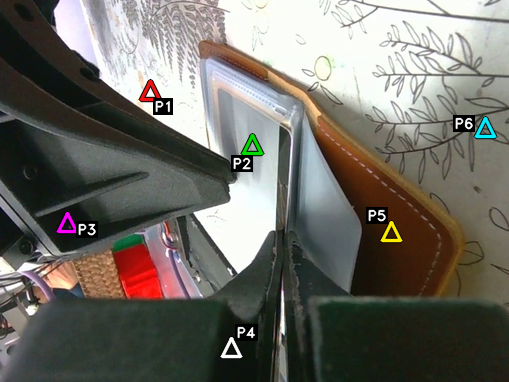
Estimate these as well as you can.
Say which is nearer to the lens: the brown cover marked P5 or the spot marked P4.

Looks like the spot marked P4.

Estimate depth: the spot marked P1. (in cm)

Around 33.2 centimeters.

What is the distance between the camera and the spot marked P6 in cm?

About 7.1 centimeters from the camera.

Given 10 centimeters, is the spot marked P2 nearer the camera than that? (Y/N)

N

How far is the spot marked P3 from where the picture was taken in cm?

Maybe 16.4 centimeters.

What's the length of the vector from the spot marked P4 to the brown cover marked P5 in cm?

About 8.3 centimeters, straight-line.

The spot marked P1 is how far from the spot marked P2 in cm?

20.8 centimeters or so.

